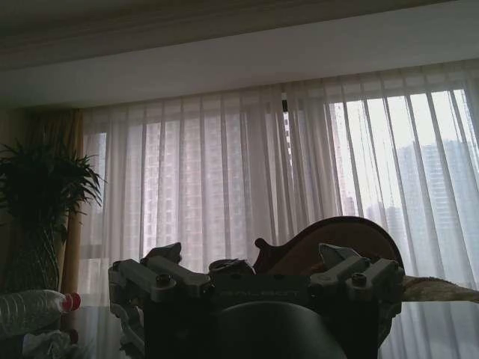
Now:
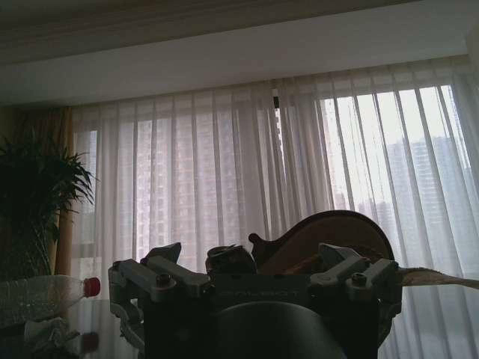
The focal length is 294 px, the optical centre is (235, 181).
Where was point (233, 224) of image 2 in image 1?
[240, 227]
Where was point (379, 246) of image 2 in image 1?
[386, 252]
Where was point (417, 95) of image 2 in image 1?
[429, 99]
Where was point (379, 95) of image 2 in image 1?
[389, 99]
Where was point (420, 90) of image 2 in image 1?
[432, 94]
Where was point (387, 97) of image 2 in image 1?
[398, 101]
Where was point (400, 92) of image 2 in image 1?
[411, 96]
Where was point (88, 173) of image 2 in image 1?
[97, 175]
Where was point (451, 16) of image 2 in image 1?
[465, 18]
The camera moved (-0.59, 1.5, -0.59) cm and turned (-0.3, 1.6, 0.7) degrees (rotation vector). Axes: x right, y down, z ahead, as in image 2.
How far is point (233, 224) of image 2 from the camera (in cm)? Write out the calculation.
In image 1: (240, 227)
Lens distortion: small
With the camera's turn undone = (240, 227) rotated by (0.3, -1.6, -0.7) degrees = (232, 225)
Parallax in x = 232 − 233 = -1 px, too small to triangulate
Estimated depth ≈ 246.3 cm
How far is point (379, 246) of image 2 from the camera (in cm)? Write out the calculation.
In image 1: (386, 252)
Lens distortion: small
With the camera's turn undone = (386, 252) rotated by (0.3, -1.6, -0.7) degrees = (376, 248)
Parallax in x = 376 − 379 = -3 px, too small to triangulate
Estimated depth ≈ 167.0 cm
